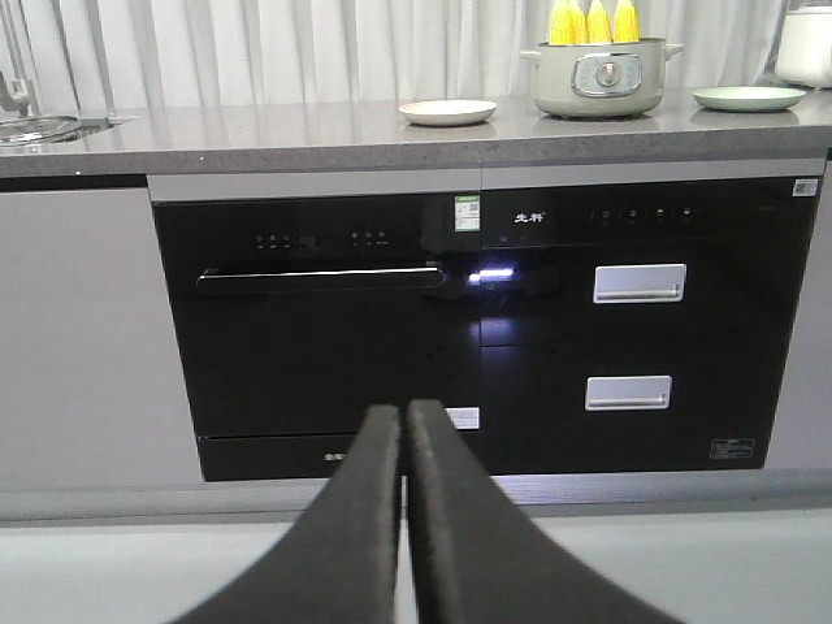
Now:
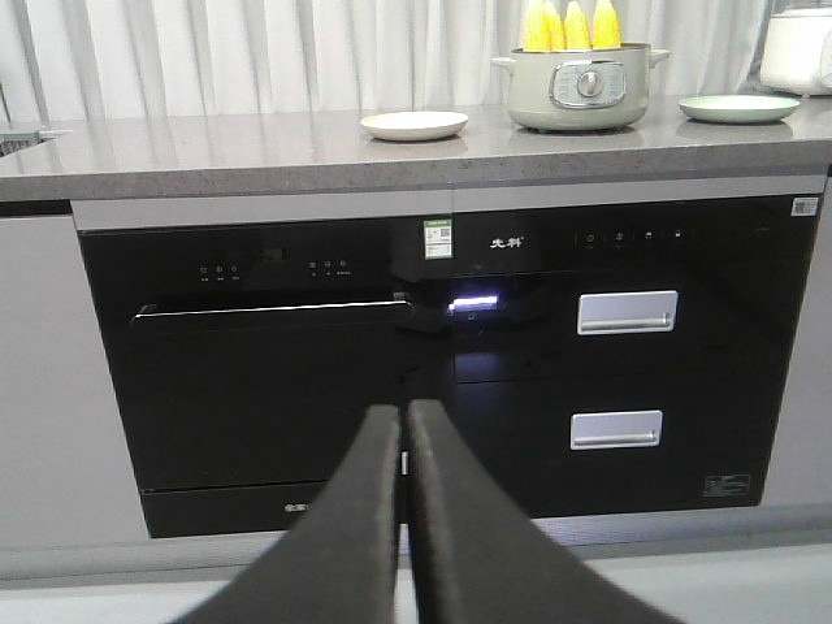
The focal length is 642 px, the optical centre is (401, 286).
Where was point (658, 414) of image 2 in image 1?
[668, 379]
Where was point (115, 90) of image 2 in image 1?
[174, 81]
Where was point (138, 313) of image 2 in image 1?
[202, 275]
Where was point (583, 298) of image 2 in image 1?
[598, 269]
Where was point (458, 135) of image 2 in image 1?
[486, 121]
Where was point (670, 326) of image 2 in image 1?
[679, 297]
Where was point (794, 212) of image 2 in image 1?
[795, 192]
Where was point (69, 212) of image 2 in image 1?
[145, 185]
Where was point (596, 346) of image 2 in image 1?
[609, 315]
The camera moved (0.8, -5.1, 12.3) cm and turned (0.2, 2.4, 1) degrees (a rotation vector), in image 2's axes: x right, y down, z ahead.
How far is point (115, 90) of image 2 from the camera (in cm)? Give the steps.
In image 1: (174, 81)
Lens distortion: small
Without the rotation = (174, 81) rotated by (-0.2, -2.4, -1) degrees = (140, 84)
Parallax in x = 140 − 115 = 25 px
Pixels from centre = 140 − 401 = -261 px
Depth = (focal length × move right − pixels from centre × move ahead) ÷ parallax = (642 × 0.8 − (-261) × 12.3) ÷ 25 = (513.6 − (-3210.3)) ÷ 25 = 3723.9 ÷ 25 = 149.0 cm
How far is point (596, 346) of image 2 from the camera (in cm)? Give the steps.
In image 1: (609, 315)
Lens distortion: small
Without the rotation = (609, 315) rotated by (-0.2, -2.4, -1) degrees = (580, 314)
Parallax in y = 314 − 346 = -32 px
Pixels from centre = 314 − 286 = 28 px
Depth = (focal length × move down − pixels from centre × move ahead) ÷ parallax = (642 × (-5.1) − 28 × 12.3) ÷ (-32) = (-3274.2 − 344.4) ÷ (-32) = -3618.6 ÷ (-32) = 113.1 cm
